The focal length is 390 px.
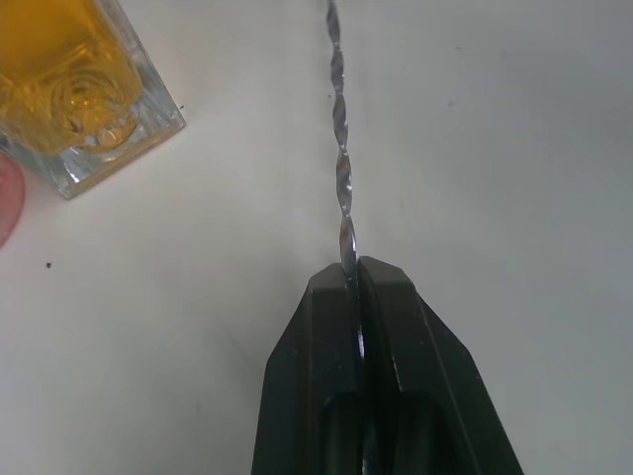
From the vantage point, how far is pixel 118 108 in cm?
12.4

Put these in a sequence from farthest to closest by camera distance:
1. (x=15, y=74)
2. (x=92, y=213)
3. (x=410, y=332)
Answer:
(x=92, y=213), (x=15, y=74), (x=410, y=332)

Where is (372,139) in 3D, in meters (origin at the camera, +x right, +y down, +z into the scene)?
(0.018, -0.032, 0.130)

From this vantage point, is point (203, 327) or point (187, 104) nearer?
point (203, 327)

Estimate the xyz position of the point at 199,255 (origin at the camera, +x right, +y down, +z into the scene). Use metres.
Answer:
(-0.036, 0.006, 0.118)

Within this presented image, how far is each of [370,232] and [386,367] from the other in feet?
0.186

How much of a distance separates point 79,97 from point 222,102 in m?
0.047

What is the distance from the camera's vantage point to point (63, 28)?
9.9cm

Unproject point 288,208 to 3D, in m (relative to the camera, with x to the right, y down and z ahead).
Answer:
(-0.009, -0.009, 0.122)

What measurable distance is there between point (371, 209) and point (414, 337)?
0.059 metres

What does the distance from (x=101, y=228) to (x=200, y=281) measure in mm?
41

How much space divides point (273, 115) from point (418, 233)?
67 millimetres

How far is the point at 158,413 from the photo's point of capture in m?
0.097

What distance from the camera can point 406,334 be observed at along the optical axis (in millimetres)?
65

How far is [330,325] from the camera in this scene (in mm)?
68

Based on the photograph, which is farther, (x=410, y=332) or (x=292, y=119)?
(x=292, y=119)

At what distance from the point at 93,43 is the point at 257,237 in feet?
0.230

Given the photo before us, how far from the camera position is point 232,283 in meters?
0.113

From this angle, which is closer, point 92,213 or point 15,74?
point 15,74

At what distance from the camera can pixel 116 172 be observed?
13.6 centimetres

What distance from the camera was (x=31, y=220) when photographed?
5.11 inches

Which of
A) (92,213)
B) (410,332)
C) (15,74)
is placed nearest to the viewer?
(410,332)

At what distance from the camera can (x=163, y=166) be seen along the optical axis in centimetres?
13.5
